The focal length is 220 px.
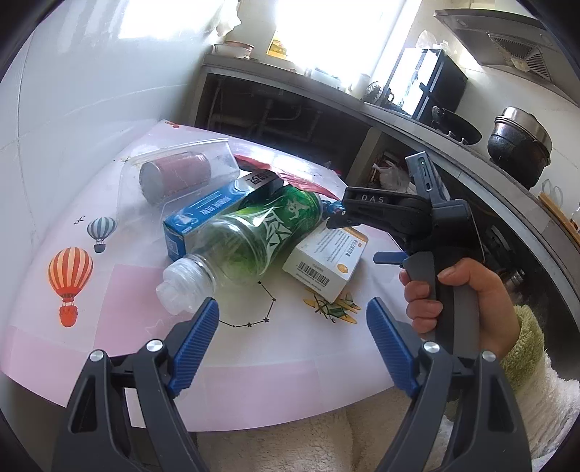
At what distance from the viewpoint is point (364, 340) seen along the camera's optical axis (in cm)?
21.5

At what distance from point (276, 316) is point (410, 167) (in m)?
0.206

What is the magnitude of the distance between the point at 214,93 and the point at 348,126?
0.984 meters

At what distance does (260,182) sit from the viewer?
283 mm

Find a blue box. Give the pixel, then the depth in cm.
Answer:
(203, 214), 20.7 cm

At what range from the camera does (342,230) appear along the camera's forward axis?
313 millimetres

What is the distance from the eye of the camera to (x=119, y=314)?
0.465 feet

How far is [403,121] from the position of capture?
2.566 ft

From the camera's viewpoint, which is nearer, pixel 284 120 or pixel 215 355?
pixel 215 355

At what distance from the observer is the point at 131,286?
0.167m

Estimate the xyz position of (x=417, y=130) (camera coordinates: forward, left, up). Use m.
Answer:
(0.711, -0.514, 0.463)

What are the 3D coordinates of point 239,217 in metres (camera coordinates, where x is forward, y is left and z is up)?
(0.191, 0.044, 0.024)

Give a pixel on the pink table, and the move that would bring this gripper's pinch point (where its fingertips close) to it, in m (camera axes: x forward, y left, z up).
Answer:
(120,297), offset (0.023, 0.153, -0.013)

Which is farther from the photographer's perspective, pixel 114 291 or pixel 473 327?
pixel 114 291

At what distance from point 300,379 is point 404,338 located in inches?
4.62

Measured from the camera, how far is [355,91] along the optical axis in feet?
4.578

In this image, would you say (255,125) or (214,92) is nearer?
(214,92)

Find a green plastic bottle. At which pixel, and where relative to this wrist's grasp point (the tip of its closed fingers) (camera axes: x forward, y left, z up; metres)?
(253, 236), offset (0.052, 0.030, 0.041)

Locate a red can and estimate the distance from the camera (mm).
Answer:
[174,174], 225 mm

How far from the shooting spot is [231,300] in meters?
0.202

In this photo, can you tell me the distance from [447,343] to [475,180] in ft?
2.165
